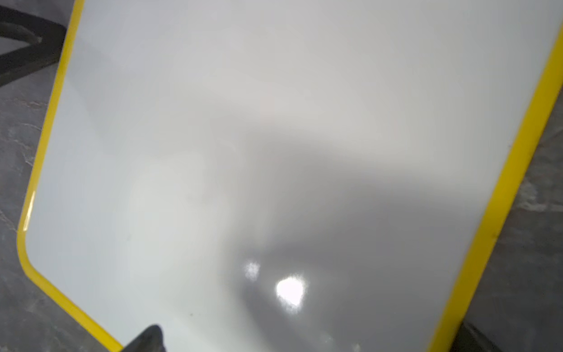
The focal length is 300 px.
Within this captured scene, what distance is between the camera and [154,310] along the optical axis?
0.144m

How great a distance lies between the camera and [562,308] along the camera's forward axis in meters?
0.082

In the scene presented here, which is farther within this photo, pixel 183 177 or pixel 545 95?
pixel 183 177

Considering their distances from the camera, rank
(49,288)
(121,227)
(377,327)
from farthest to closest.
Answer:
(49,288) → (121,227) → (377,327)

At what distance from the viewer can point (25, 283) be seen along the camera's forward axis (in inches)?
7.29

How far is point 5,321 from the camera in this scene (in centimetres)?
19.4

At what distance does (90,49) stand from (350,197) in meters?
0.149

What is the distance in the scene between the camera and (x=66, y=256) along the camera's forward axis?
170 millimetres

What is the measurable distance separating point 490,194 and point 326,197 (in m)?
0.053

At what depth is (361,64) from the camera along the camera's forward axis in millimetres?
105

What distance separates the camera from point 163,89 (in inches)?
5.57

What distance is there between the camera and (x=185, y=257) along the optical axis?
5.38 inches

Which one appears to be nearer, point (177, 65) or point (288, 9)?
point (288, 9)

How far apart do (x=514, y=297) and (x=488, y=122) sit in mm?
50

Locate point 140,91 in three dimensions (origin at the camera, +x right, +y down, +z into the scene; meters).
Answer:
(-0.065, -0.037, 0.147)

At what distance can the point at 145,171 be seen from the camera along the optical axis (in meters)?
0.146

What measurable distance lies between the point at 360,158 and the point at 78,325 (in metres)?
0.164

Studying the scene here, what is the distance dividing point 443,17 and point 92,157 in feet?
0.543

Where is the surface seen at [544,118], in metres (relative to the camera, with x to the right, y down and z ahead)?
(0.078, -0.016, 0.084)

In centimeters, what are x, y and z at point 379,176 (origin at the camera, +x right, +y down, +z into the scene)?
(3.4, 0.0, 10.3)

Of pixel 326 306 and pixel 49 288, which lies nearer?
pixel 326 306

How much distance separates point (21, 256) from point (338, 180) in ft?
0.625

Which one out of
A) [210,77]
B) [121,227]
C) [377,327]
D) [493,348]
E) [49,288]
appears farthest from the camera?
[49,288]
